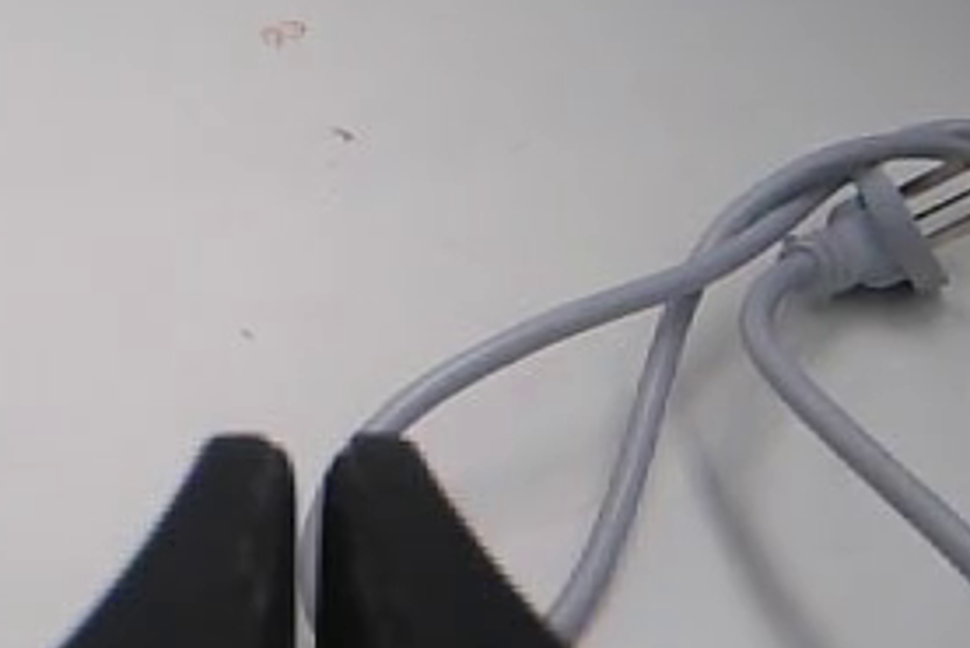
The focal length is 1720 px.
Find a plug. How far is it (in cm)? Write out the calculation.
Position in the image: (884, 239)
Edges: (855, 192), (944, 277)
Size in the image = sqrt((944 - 855)^2 + (277 - 192)^2) = 123 px
Actual size ≈ 3.0 cm
Distance = focal length * actual size / size in the image = 1720 * 3.0 / 123 = 42.0 cm
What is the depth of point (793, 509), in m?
0.380
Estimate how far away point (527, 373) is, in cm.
42.1
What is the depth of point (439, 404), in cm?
37.3
